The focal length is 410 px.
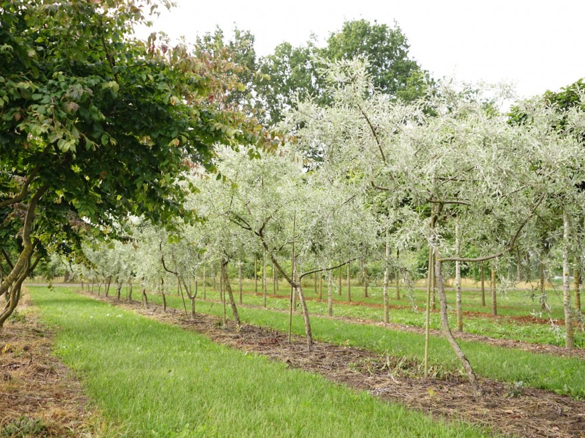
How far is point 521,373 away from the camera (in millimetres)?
8798

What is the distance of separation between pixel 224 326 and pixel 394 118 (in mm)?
11117

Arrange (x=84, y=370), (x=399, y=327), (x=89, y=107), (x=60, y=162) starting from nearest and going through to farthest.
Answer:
(x=89, y=107)
(x=60, y=162)
(x=84, y=370)
(x=399, y=327)

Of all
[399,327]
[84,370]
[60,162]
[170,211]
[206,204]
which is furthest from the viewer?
[399,327]

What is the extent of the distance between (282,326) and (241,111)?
1127 cm

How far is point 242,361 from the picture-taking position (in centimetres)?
931

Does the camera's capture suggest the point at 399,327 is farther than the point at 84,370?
Yes

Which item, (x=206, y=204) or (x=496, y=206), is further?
(x=206, y=204)

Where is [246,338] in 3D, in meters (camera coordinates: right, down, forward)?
(-1.46, 3.84, 13.27)

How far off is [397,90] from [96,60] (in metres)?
36.0

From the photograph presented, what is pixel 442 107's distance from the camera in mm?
7519

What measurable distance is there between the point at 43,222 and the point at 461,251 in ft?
28.0

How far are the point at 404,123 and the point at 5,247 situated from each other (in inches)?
391

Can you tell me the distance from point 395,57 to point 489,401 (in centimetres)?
4150

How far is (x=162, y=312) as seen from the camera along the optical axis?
22340 millimetres

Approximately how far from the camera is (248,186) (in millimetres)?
11611

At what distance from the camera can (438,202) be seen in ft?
25.8

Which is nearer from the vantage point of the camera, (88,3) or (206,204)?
(88,3)

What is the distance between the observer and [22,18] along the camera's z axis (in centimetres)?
516

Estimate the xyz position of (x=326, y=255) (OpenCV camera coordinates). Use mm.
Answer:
(857, 939, 10462)

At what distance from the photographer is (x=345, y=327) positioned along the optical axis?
15.7 meters

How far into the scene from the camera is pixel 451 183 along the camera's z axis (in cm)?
770

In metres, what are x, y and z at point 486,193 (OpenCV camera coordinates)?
(3.25, -0.43, 6.82)
